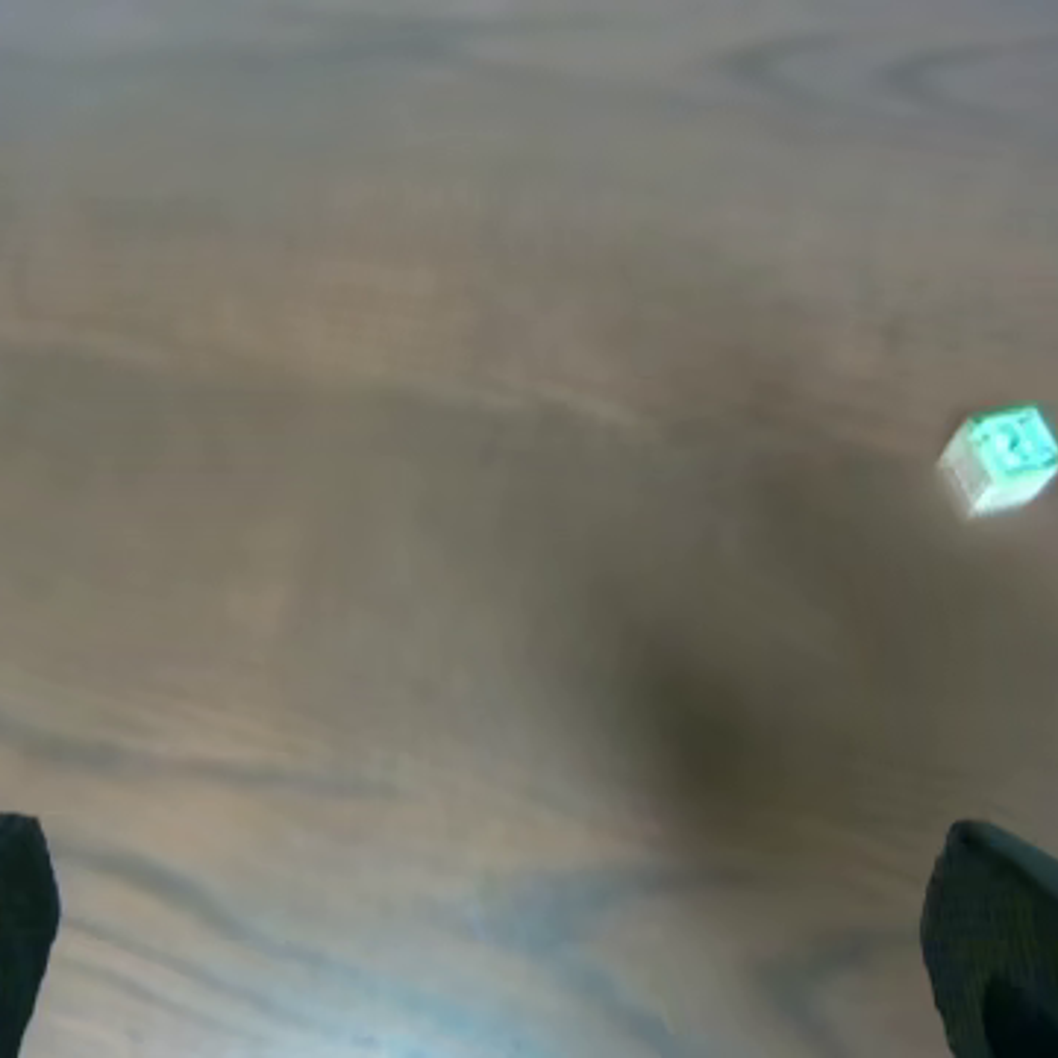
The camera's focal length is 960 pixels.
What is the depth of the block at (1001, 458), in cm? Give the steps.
Real size: about 3.9 cm
Opposite edges: (980, 416), (1023, 502)
Size in pixels = sqrt((1023 - 980)^2 + (502 - 416)^2) = 96 px
Depth = focal length * real size / size in pixels = 960 * 3.9 / 96 = 39.0 cm
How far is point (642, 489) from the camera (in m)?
0.42
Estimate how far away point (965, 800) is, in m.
0.35
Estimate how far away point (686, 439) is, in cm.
42.5
